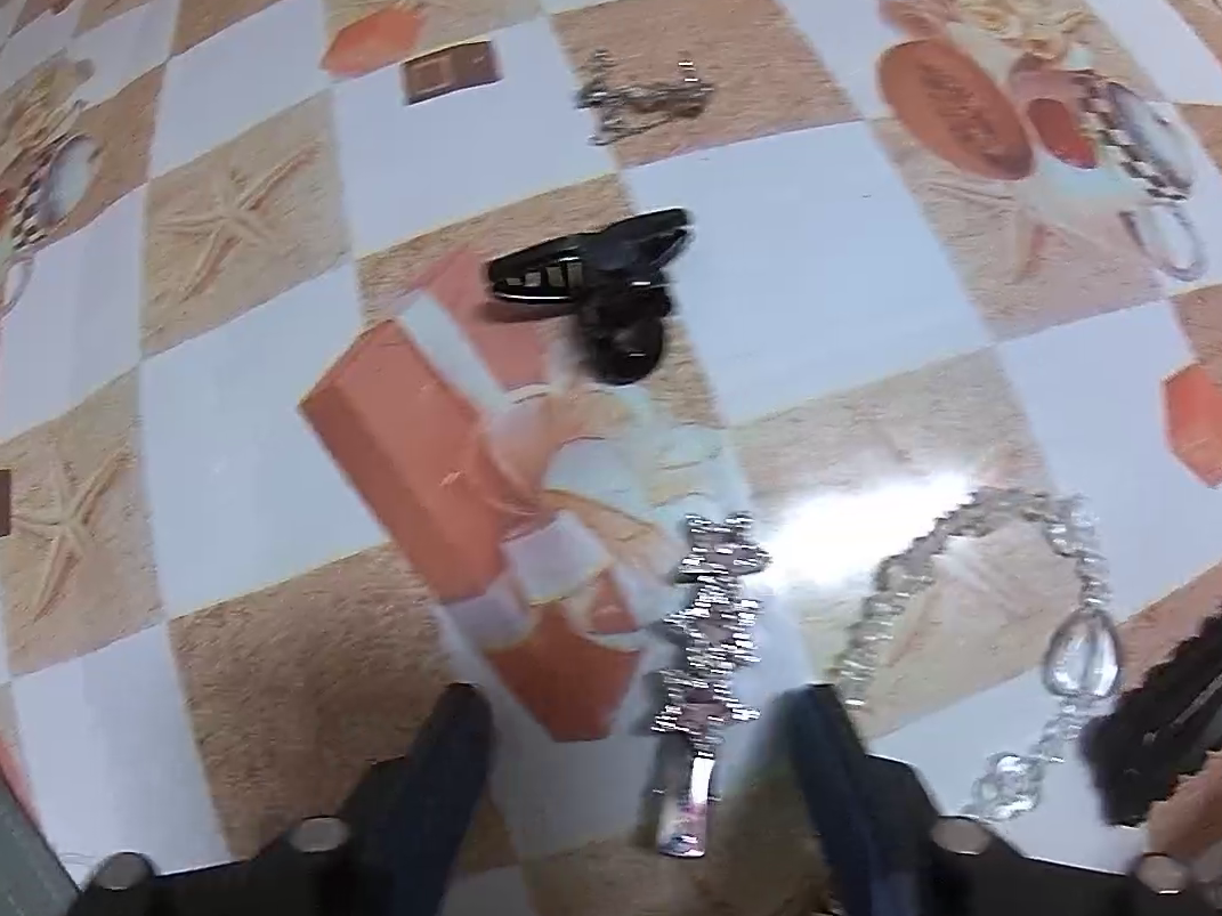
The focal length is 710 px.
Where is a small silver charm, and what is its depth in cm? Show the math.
Pixel: (698, 708)
Edges: (690, 856), (727, 518)
Size in pixels = sqrt((727 - 690)^2 + (856 - 518)^2) = 340 px
True size: about 6.4 cm
Depth = focal length * true size / size in pixels = 710 * 6.4 / 340 = 13.4 cm
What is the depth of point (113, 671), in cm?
12.6
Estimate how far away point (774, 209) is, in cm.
14.4
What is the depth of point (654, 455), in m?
0.13
